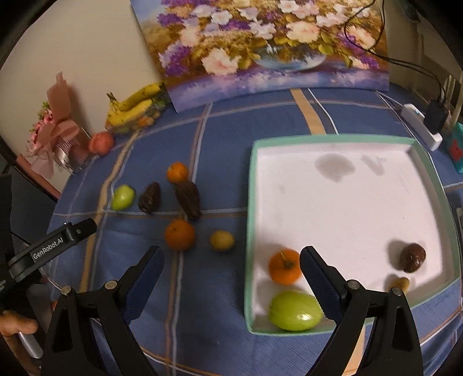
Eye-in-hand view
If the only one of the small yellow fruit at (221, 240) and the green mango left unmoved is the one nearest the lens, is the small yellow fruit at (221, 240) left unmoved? no
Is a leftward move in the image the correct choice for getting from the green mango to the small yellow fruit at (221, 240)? yes
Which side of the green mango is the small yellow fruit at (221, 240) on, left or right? left
